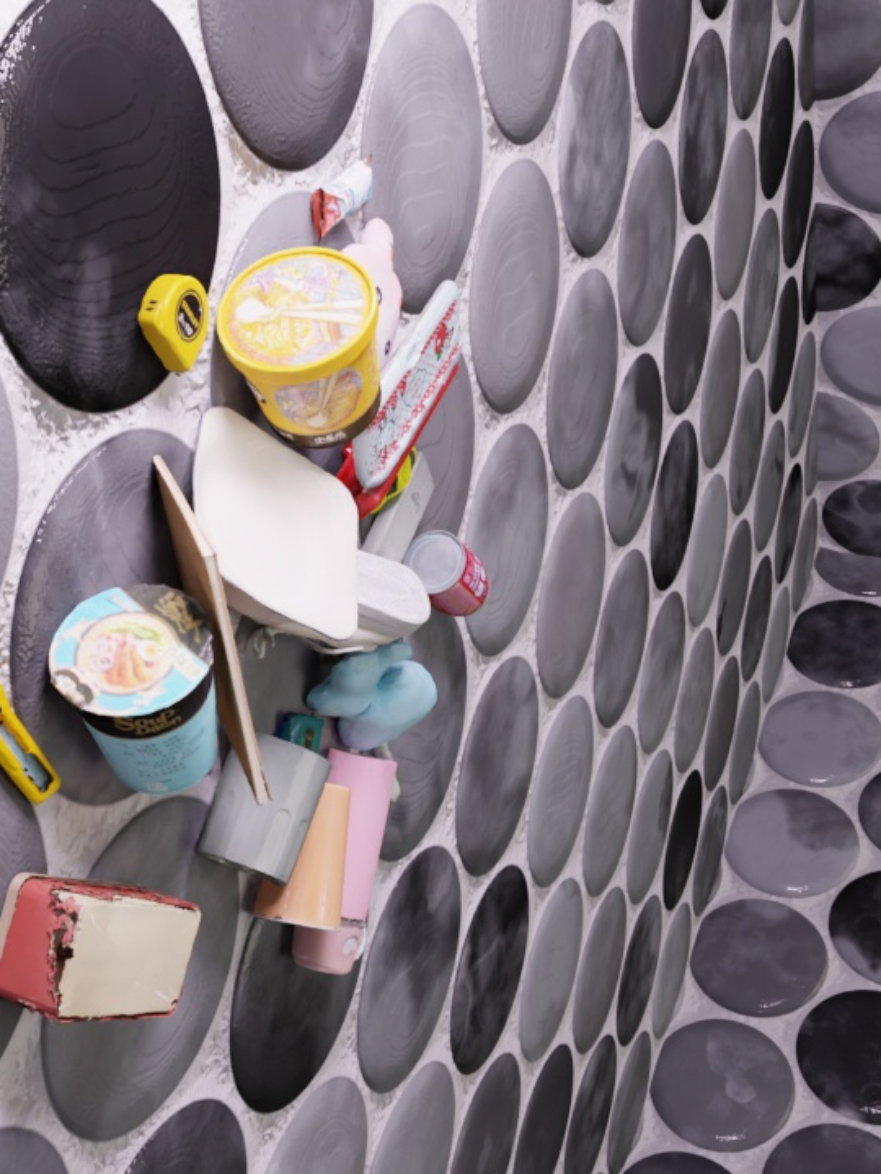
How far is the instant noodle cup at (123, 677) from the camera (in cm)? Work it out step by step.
Edges: (136, 584), (136, 792)
True size across the view ~ 14.1 cm
Size in the image = 792 - 584 = 208 px
Focal length ~ 1500 px
Depth = focal length * true size / size in the image = 1500 * 14.1 / 208 = 101.7 cm
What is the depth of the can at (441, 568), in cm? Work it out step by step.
Edges: (423, 533), (475, 612)
True size across the view ~ 9.4 cm
Size in the image = sqrt((475 - 423)**2 + (612 - 533)**2) = 95 px
Depth = focal length * true size / size in the image = 1500 * 9.4 / 95 = 148.4 cm
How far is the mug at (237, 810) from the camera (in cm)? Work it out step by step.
Edges: (286, 740), (240, 869)
True size across the view ~ 11.1 cm
Size in the image = sqrt((286 - 240)**2 + (869 - 740)**2) = 137 px
Depth = focal length * true size / size in the image = 1500 * 11.1 / 137 = 121.5 cm
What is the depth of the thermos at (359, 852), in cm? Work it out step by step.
Edges: (368, 755), (324, 974)
True size across the view ~ 20.6 cm
Size in the image = sqrt((368 - 324)**2 + (974 - 755)**2) = 223 px
Depth = focal length * true size / size in the image = 1500 * 20.6 / 223 = 138.6 cm
